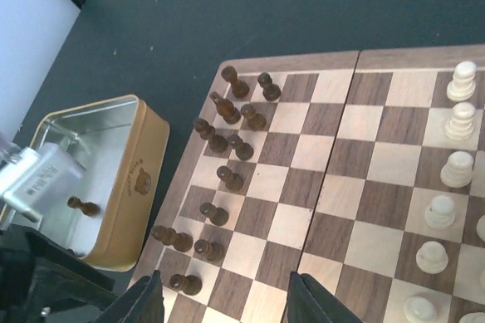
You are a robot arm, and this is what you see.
> Which one's nearer to the gripper jaws — the board at column 323, row 197 or the pale chessmen at column 462, row 87? Return JSON.
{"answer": "board"}
